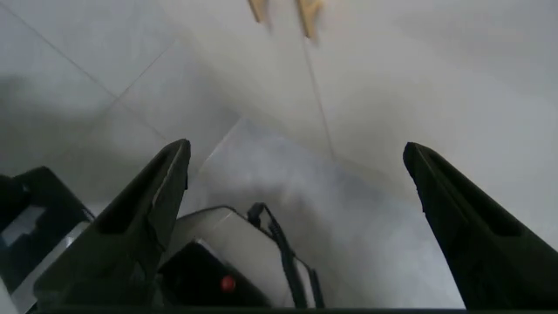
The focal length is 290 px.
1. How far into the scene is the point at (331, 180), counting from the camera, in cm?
Around 83.1 centimetres.
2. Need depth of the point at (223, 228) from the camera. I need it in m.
Around 0.626 metres.
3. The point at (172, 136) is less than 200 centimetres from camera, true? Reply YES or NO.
YES.
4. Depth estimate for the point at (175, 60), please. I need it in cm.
Around 75.7 centimetres.
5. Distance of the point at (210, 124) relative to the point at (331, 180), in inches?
Around 17.1 inches.
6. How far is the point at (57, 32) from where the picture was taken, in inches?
Around 21.6 inches.
